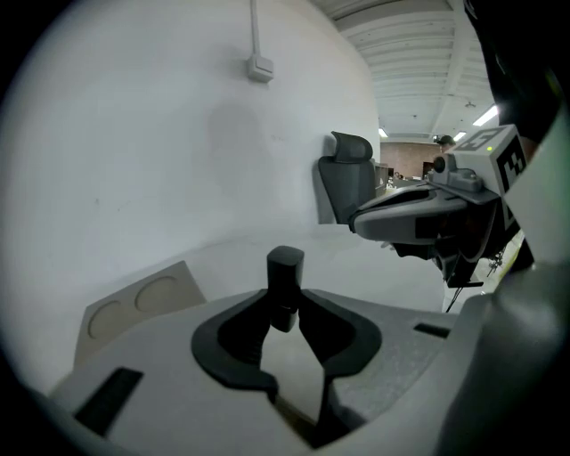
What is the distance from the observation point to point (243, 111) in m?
0.34

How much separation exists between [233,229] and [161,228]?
21.2 cm

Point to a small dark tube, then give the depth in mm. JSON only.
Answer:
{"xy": [286, 266], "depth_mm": 88}

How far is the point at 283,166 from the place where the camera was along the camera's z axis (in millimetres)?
503

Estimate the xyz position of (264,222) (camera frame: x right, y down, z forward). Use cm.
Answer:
(-7.6, -1.0, 50.3)

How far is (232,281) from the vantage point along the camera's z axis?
24.0 centimetres

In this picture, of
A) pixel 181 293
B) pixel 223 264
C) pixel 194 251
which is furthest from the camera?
pixel 194 251

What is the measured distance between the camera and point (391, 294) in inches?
7.12

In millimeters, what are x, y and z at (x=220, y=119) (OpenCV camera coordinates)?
(-186, -305, 305)

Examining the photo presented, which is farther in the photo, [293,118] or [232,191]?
[293,118]

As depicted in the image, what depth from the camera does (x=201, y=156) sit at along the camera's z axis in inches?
12.01

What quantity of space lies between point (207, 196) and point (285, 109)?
44.9 cm

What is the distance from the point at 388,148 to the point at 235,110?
24.808 feet

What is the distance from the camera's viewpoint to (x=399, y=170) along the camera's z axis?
195.30 inches

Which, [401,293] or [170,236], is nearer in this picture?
[401,293]

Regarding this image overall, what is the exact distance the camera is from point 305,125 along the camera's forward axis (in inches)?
20.83

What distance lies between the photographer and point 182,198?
29.8 cm

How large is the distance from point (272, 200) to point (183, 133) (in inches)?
14.28
